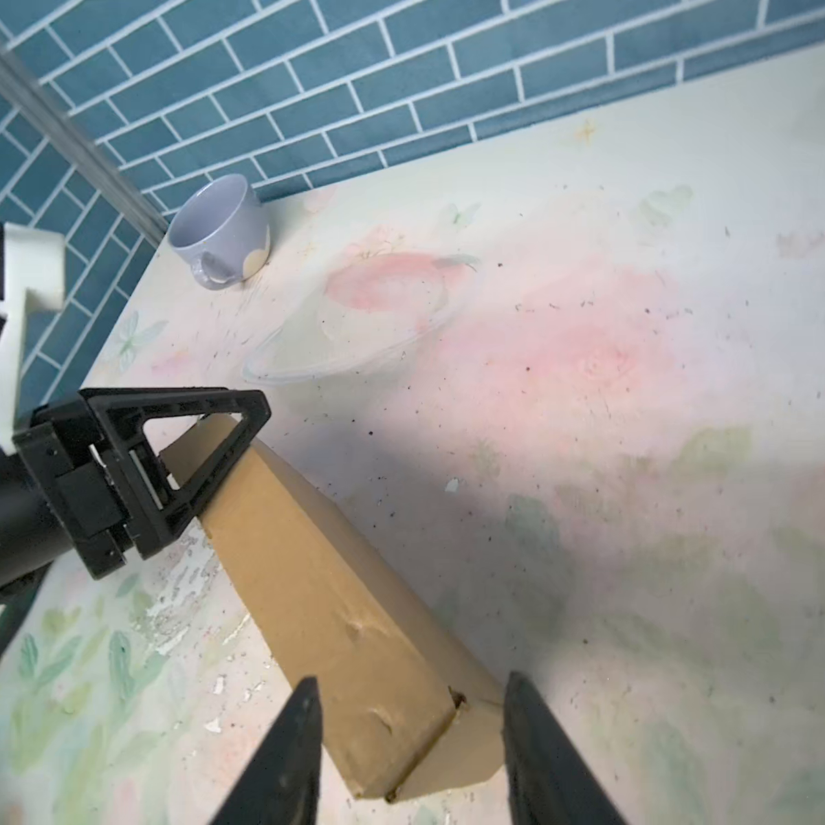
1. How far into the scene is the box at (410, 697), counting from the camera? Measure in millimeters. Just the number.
155
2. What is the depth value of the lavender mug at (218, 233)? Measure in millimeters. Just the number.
527
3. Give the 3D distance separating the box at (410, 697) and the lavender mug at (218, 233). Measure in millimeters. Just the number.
520
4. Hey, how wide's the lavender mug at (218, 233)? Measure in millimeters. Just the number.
109
